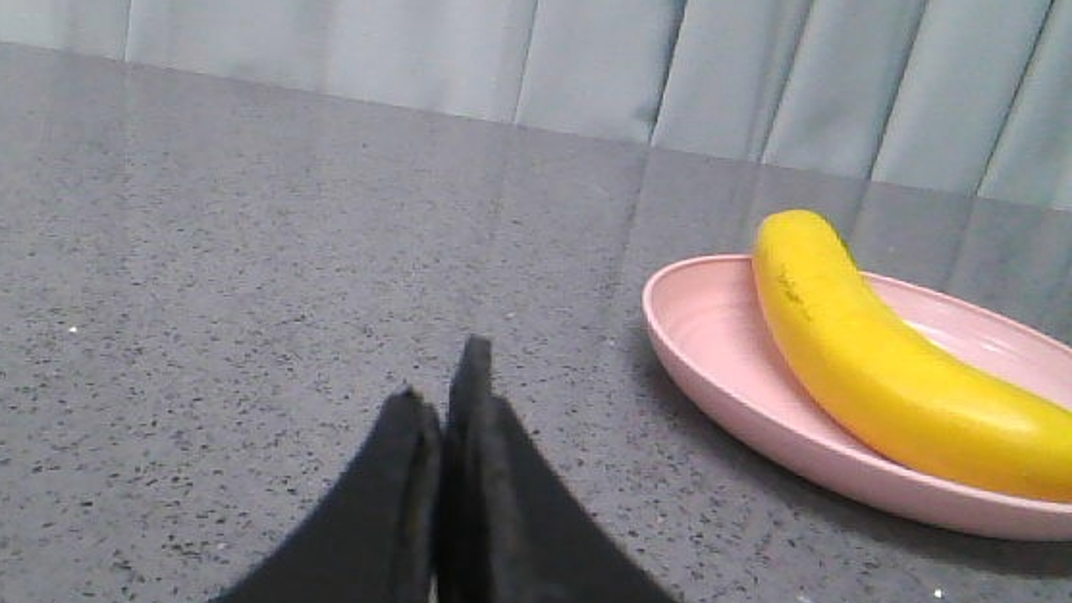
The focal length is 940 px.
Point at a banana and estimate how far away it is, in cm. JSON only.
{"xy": [949, 420], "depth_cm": 30.9}
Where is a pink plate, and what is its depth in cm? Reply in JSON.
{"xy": [714, 347], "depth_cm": 40.1}
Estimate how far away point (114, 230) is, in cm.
43.0
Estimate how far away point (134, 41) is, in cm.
74.7
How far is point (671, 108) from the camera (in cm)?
77.0
